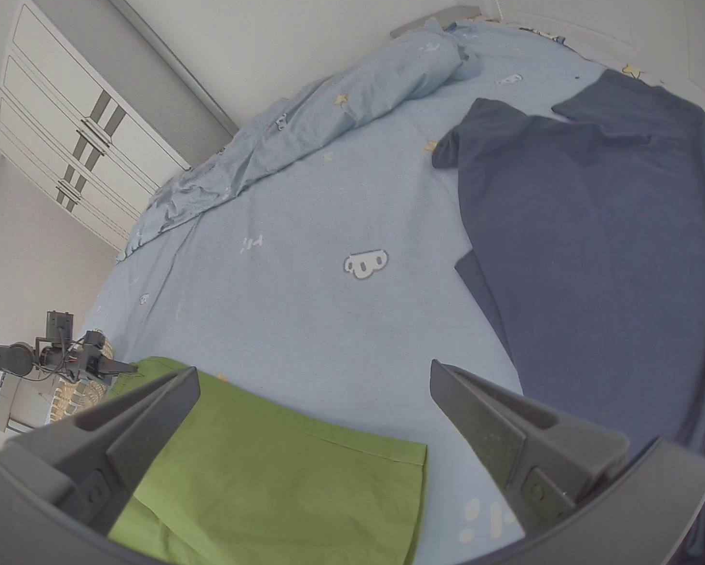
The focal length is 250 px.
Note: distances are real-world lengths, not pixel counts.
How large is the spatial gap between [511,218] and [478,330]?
0.108 m

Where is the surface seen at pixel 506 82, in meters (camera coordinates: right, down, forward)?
(0.288, -0.329, 0.322)

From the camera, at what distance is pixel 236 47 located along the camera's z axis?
2.995ft

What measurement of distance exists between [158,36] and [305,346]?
6.102 feet

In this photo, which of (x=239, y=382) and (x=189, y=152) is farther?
(x=189, y=152)

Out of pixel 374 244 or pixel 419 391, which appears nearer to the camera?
pixel 419 391

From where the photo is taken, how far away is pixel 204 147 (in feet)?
3.802

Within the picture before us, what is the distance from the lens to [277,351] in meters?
0.268

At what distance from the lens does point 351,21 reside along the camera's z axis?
33.87 inches

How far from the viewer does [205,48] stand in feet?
2.870

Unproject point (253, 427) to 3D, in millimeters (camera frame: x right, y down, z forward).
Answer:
(-89, 142, 212)

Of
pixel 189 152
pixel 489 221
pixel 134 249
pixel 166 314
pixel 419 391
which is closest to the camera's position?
pixel 419 391

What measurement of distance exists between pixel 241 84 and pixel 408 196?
1.519 metres

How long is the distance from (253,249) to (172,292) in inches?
9.67

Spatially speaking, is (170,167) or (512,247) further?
(170,167)

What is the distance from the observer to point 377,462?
0.159m

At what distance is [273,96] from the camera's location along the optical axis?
3.913 feet

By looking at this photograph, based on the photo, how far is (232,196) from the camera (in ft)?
1.835

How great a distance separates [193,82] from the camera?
1.021 m

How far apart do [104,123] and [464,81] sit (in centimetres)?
163.0

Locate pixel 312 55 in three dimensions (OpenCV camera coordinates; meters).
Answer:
(-0.166, -1.219, 1.006)

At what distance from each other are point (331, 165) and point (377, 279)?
0.271m

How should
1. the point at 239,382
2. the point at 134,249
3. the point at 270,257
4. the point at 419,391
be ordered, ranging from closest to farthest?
the point at 419,391 → the point at 239,382 → the point at 270,257 → the point at 134,249
